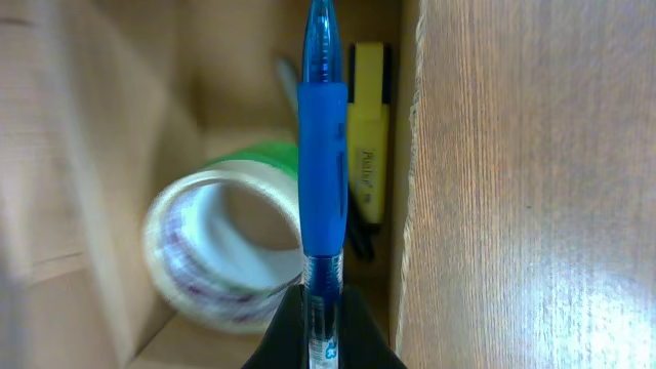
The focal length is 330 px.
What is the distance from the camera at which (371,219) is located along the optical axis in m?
0.214

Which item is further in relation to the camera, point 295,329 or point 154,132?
point 154,132

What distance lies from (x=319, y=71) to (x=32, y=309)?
37.1cm

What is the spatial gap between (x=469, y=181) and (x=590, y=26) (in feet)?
0.347

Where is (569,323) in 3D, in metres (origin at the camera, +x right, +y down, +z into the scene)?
(0.169, 0.097, 0.232)

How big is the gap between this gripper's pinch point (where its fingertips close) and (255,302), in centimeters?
10.6

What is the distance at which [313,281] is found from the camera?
0.276 feet

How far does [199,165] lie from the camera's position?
9.21 inches

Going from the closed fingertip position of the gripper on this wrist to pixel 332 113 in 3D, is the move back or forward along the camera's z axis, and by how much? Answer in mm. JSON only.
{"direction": "back", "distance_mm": 23}

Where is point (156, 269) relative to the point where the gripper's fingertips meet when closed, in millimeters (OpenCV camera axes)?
(-89, 10, 77)

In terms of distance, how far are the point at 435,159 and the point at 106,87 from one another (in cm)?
22.8

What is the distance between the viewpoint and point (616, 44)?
18.2 cm

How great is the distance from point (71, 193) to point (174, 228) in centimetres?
13.9

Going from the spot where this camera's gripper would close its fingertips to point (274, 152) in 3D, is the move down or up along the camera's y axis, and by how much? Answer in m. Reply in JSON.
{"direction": "up", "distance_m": 0.053}

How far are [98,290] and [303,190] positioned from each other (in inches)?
11.42

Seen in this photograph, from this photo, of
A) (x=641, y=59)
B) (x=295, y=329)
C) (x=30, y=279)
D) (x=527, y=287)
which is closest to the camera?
(x=295, y=329)

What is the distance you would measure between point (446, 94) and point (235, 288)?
0.562 ft

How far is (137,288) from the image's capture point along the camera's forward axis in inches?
10.75

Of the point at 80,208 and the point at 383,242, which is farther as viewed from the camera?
the point at 80,208

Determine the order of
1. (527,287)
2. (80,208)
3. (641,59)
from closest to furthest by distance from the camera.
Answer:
(641,59) → (527,287) → (80,208)

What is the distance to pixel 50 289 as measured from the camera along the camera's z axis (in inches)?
11.23

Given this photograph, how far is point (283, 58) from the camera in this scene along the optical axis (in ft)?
0.678

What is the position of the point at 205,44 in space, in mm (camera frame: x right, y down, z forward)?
(-79, -90, 210)

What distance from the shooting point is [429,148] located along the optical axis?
0.691ft

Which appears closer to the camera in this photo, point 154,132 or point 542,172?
point 542,172

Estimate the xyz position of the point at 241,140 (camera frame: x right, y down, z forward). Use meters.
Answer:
(-0.060, -0.030, 0.225)

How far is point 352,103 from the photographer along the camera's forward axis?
0.195 meters
